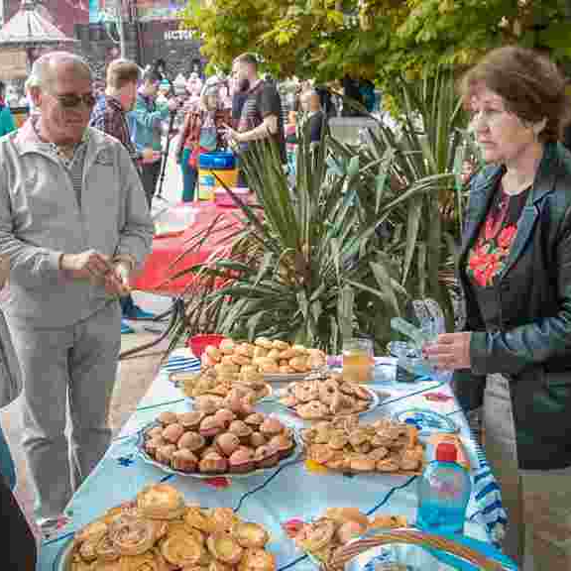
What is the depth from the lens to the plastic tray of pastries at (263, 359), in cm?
235.4
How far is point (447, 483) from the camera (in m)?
1.463
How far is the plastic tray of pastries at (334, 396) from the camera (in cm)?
205.1
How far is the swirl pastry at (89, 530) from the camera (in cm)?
137.7
